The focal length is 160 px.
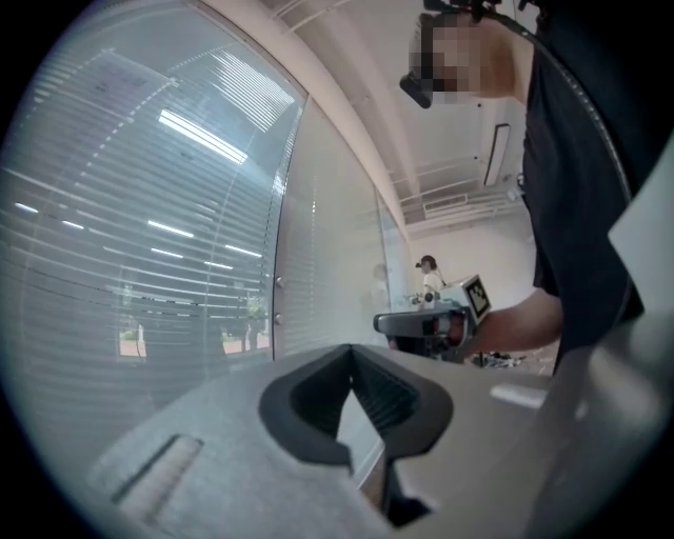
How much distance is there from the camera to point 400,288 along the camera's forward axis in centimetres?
175.1

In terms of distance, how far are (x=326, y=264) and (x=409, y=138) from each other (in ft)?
9.18

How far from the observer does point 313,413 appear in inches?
2.54

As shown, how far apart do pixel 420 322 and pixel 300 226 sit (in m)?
0.48

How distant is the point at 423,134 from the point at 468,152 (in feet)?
3.22

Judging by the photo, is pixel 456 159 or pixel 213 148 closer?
pixel 213 148

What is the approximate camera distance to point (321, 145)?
2.618 feet

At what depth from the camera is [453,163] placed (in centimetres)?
235.6

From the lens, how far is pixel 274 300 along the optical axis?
39.4 cm

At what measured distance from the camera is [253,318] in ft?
1.12

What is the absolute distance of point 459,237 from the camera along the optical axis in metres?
3.12

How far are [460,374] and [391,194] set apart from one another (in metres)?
3.08

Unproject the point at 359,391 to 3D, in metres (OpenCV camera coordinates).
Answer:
(0.012, 0.083, 0.089)

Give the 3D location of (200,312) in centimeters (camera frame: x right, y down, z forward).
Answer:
(-28.0, 9.0, 24.8)

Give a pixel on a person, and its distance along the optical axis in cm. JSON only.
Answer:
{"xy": [428, 273], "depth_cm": 190.8}

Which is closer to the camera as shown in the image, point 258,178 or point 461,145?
point 258,178

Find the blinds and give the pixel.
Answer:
(158, 243)

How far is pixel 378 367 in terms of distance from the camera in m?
0.07

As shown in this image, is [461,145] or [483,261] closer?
[461,145]
